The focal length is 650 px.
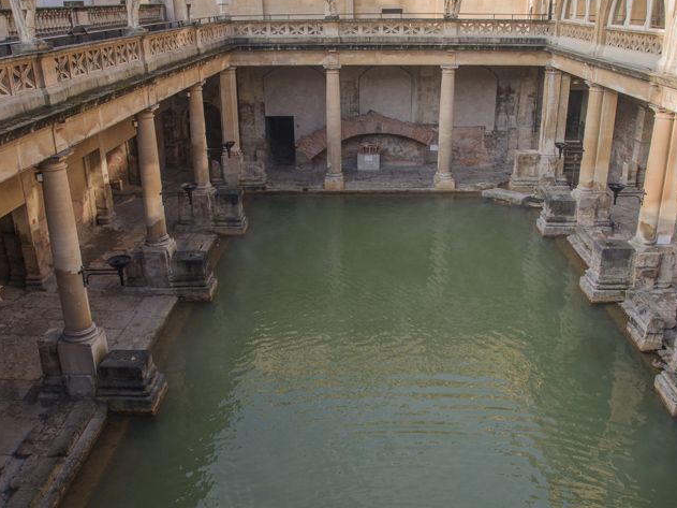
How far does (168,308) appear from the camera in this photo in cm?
1316

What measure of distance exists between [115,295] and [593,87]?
40.7 feet

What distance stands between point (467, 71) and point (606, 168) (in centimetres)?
840

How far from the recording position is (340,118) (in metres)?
22.1

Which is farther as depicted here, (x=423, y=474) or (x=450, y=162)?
(x=450, y=162)

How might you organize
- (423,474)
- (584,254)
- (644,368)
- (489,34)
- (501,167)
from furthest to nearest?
(501,167)
(489,34)
(584,254)
(644,368)
(423,474)

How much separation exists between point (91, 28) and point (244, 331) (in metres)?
8.84

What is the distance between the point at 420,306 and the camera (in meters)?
13.3

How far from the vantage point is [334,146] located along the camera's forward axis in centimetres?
2146

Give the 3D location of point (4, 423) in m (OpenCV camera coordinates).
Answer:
(-4.77, 2.42, 9.33)

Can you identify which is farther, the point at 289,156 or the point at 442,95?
the point at 289,156

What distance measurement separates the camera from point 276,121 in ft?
82.1

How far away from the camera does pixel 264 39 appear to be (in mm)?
20187

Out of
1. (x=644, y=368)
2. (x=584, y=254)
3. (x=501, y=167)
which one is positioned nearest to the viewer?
(x=644, y=368)

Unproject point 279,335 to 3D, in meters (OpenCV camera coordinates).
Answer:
(-1.11, 1.54, 12.25)

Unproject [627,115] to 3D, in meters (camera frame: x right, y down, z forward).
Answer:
(9.44, -4.52, 21.22)

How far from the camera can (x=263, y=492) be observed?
8.35 meters

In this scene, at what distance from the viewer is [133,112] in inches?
466

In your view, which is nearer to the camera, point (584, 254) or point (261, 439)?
point (261, 439)

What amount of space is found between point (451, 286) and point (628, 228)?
19.5 ft

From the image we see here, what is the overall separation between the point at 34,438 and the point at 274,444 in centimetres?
329

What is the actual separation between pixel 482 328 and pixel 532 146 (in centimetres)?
1363

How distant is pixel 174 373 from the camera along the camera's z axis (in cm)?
1121
